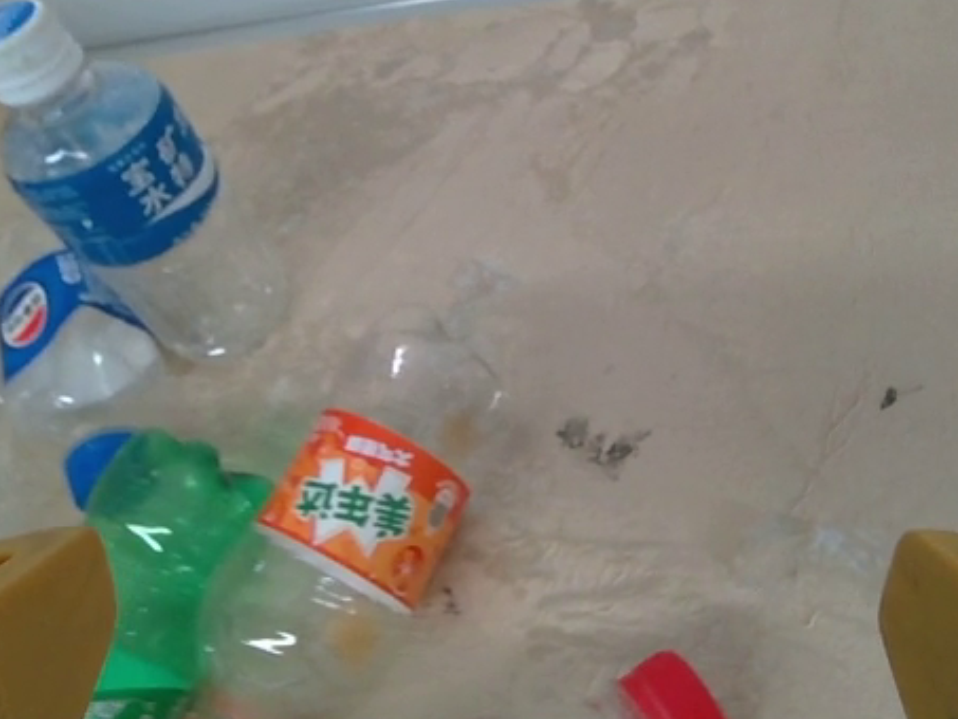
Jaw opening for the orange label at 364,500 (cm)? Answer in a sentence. A gripper closing on the orange label at 364,500 needs an opening of about 5.3 cm.
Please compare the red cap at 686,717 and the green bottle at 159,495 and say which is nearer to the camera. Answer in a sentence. In the depth comparison of the red cap at 686,717 and the green bottle at 159,495, the closer one is the red cap.
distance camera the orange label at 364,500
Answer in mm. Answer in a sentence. The orange label at 364,500 lies at roughly 246 mm from the camera.
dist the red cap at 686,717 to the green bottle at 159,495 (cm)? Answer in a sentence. The estimated distance from the green bottle at 159,495 to the red cap at 686,717 is 17.5 cm.
